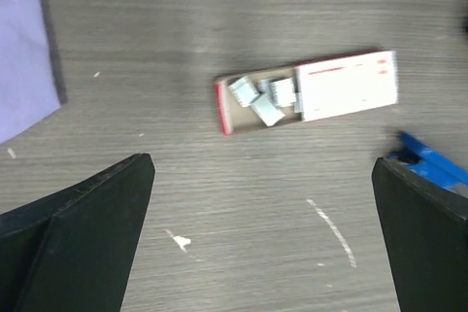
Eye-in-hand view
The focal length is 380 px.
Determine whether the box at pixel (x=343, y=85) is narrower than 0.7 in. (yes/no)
No

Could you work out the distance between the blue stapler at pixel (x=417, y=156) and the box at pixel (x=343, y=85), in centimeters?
I'd say 8.5 cm.

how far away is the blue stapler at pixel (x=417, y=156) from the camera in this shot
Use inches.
I'd say 11.3 in.

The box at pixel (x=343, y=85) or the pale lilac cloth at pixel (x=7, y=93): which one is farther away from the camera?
The box, it's more distant.

